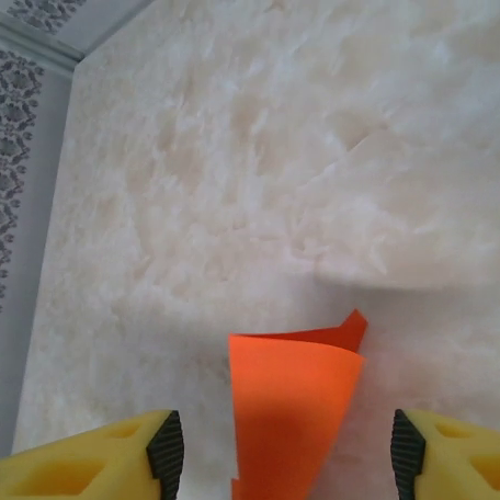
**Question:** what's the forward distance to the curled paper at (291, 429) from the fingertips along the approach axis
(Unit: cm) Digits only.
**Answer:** 9.4

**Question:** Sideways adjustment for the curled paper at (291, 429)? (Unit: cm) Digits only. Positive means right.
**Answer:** 0.3

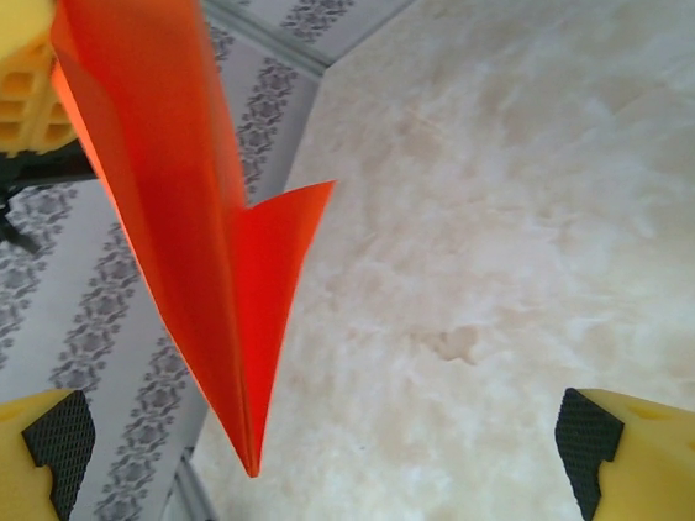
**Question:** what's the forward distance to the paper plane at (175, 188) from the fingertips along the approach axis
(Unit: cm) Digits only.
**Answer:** 6.9

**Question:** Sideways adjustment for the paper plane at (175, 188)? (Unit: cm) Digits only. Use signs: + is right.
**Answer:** -4.5

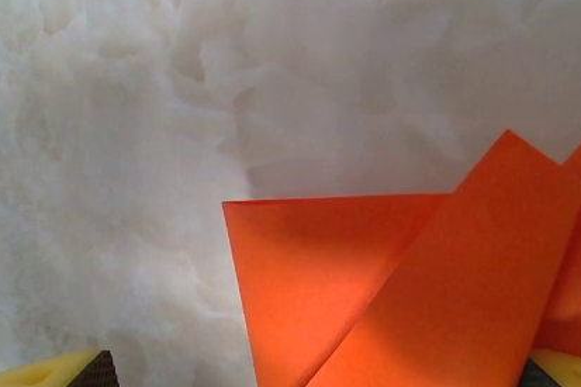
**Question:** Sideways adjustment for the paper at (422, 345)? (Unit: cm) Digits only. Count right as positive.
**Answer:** 1.8

